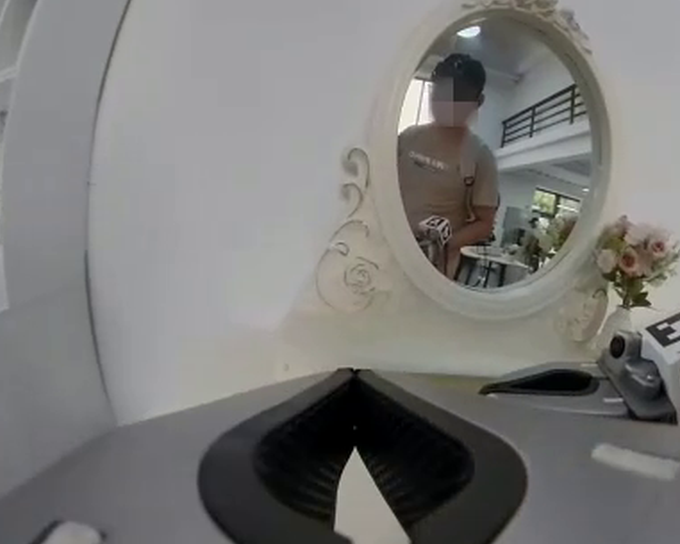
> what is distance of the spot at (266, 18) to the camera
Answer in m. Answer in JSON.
{"answer_m": 0.414}
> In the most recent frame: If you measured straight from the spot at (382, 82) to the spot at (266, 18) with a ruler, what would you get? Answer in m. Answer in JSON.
{"answer_m": 0.306}
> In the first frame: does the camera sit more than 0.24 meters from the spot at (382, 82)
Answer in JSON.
{"answer": true}
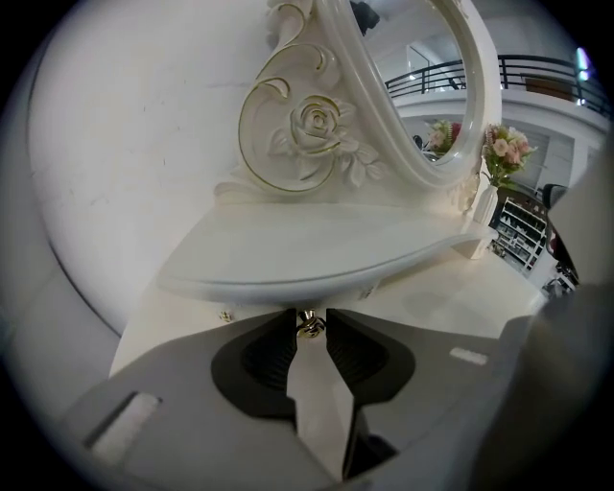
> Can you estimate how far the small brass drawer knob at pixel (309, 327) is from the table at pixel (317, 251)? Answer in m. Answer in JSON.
{"answer_m": 0.056}
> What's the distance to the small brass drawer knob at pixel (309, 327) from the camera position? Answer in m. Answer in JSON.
{"answer_m": 0.096}
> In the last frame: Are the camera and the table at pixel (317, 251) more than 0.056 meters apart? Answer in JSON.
{"answer": true}
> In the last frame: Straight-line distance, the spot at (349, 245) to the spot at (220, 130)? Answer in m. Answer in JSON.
{"answer_m": 0.216}
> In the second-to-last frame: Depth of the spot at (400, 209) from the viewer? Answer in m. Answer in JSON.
{"answer_m": 0.449}
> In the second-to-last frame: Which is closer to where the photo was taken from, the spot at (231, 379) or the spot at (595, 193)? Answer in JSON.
{"answer": "spot at (595, 193)"}
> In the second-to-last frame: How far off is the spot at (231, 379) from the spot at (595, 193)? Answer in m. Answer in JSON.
{"answer_m": 0.953}
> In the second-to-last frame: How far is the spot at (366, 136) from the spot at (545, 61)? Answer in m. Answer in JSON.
{"answer_m": 0.446}
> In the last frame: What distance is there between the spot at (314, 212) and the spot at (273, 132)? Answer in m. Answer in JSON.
{"answer_m": 0.100}
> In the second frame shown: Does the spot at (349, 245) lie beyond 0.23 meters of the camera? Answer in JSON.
{"answer": false}
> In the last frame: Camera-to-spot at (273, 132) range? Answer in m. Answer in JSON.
{"answer_m": 0.131}
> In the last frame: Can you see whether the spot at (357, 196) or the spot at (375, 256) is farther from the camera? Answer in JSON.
{"answer": "spot at (357, 196)"}
